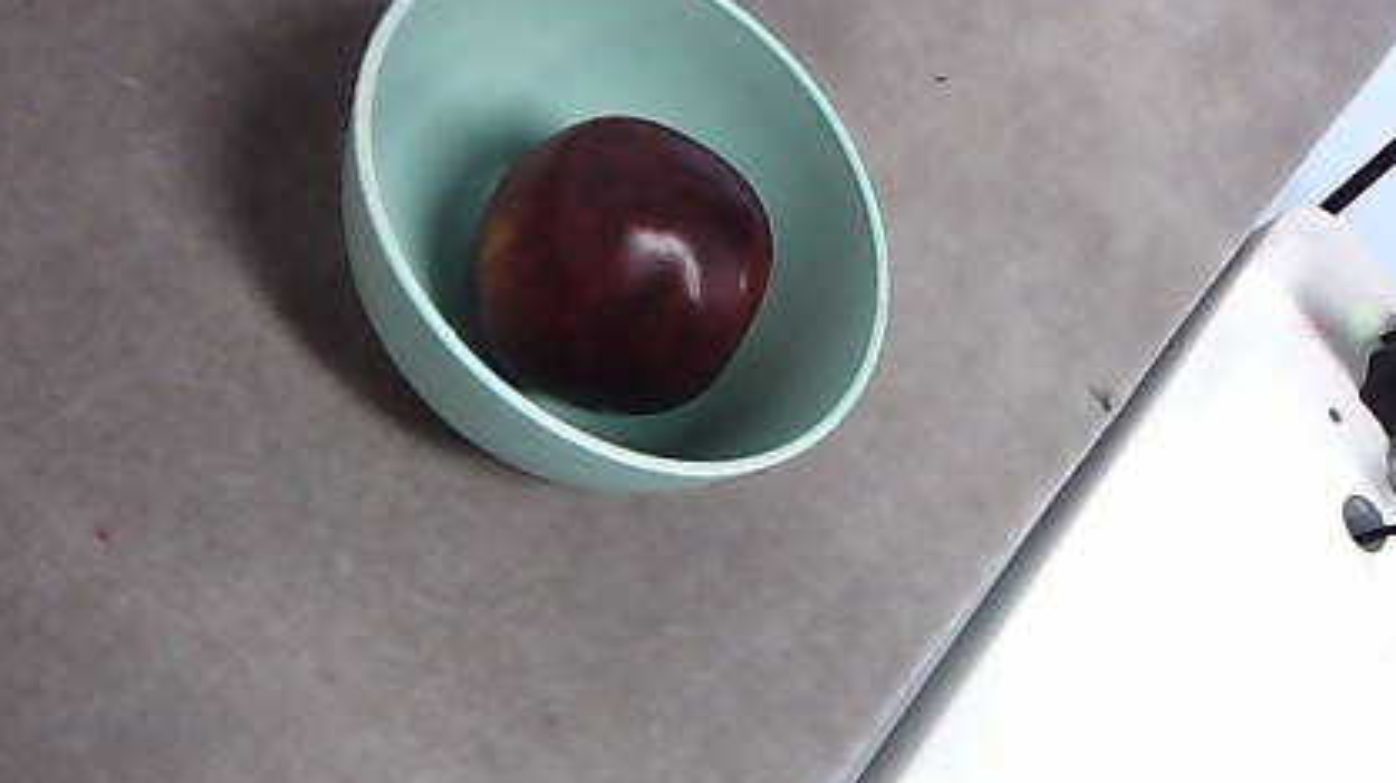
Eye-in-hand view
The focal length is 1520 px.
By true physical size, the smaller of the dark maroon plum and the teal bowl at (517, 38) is the dark maroon plum.
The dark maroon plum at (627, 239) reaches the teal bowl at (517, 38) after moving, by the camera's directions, 1.0 in left, 1.9 in up and 1.1 in forward.
